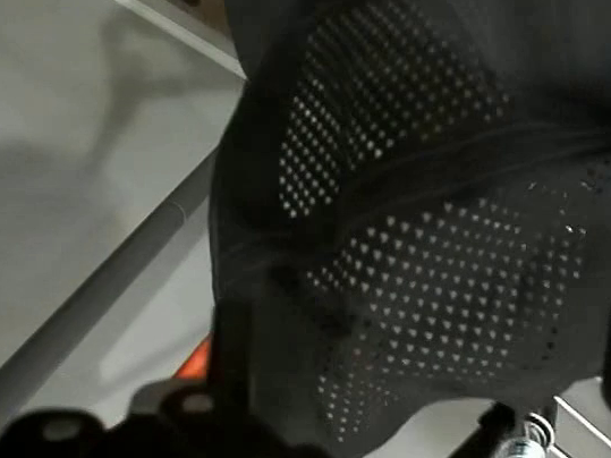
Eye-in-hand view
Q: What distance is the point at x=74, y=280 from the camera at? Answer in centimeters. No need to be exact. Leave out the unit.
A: 81
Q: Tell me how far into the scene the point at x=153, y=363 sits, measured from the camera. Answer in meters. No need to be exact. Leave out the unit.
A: 0.78
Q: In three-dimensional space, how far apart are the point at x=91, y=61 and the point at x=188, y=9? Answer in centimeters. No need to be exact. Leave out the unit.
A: 28
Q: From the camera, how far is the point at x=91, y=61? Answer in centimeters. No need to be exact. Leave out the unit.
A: 114
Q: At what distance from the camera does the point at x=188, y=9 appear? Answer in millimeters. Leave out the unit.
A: 1365
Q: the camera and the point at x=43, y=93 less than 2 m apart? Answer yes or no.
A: yes
